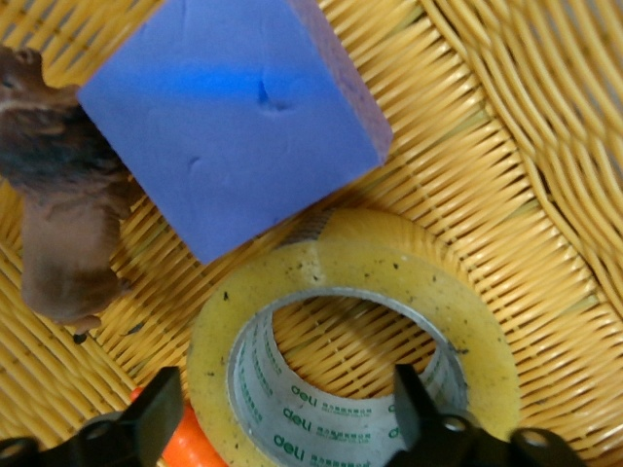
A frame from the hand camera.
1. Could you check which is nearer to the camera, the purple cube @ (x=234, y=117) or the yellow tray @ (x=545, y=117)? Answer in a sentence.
Comparing the purple cube @ (x=234, y=117) and the yellow tray @ (x=545, y=117), the smaller distance from the camera belongs to the purple cube.
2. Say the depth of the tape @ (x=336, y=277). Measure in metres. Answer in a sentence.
The picture puts the tape @ (x=336, y=277) at a depth of 0.108 metres.
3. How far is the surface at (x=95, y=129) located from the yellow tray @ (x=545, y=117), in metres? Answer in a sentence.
As the crow flies, the surface at (x=95, y=129) to the yellow tray @ (x=545, y=117) is 0.141 metres.
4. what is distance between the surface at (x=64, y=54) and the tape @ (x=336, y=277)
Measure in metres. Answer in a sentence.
The distance from the surface at (x=64, y=54) to the tape @ (x=336, y=277) is 0.142 metres.
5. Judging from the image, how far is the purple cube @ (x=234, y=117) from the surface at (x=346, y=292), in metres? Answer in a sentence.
Measured point to point, the purple cube @ (x=234, y=117) and the surface at (x=346, y=292) are 0.056 metres apart.
